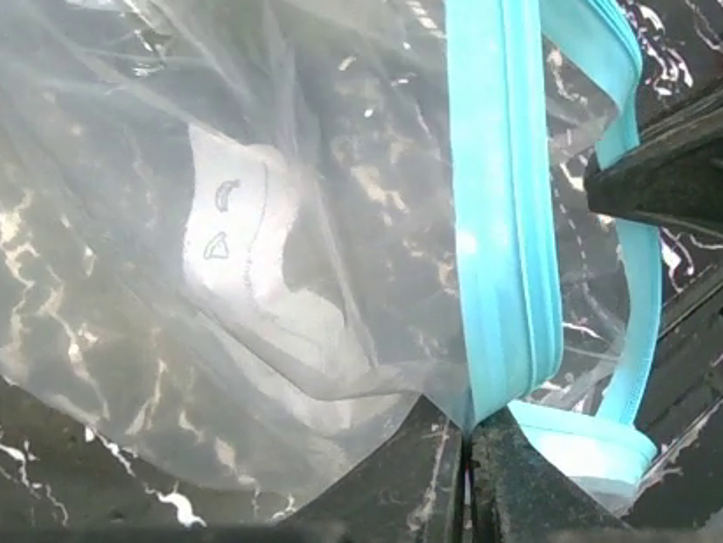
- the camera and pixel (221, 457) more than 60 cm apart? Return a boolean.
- false
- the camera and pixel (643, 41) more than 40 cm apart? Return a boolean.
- true
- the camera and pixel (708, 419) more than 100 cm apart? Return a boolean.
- false
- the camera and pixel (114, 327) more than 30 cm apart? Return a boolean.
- true
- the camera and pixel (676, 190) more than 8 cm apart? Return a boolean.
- true
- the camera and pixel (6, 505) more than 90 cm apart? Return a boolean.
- false
